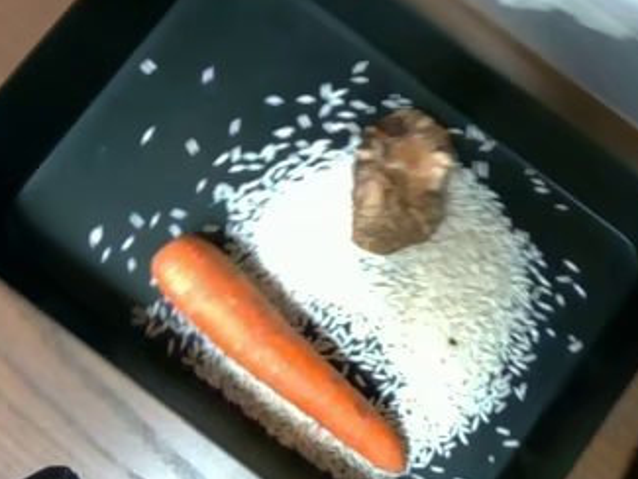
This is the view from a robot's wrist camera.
| estimated depth of point (603, 289) | 0.279m |
| estimated depth of point (12, 432) | 0.288m |
| distance camera to point (446, 266) | 0.282m |
| point (18, 106) z-depth | 0.276m |
| depth at point (611, 40) | 0.246m |
| point (476, 281) distance from lens | 0.281m |
| lens-to-point (375, 366) distance | 0.280m |
